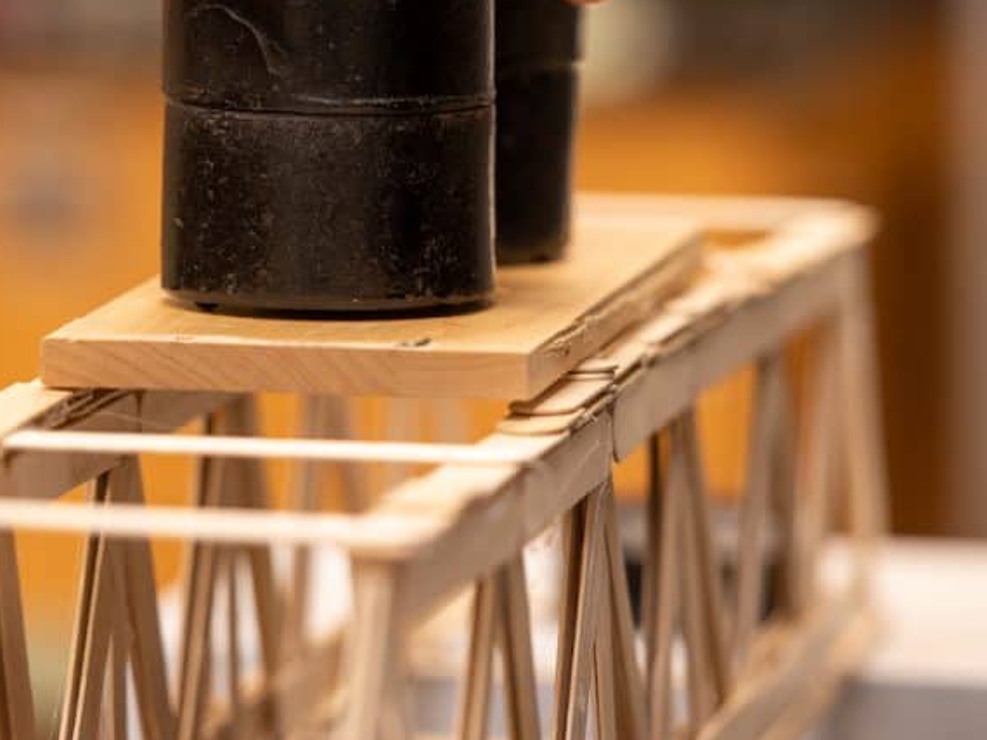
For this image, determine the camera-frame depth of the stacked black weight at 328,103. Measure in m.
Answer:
Approximately 0.962 m.
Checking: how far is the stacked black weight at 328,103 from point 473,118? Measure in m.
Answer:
Approximately 0.040 m.
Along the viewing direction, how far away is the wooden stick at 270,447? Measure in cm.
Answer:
Approximately 90.2 cm.
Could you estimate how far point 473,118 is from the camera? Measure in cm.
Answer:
Approximately 98.5 cm.
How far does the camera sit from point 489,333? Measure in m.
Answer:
Approximately 0.969 m.
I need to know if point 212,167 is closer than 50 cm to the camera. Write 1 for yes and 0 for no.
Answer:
0
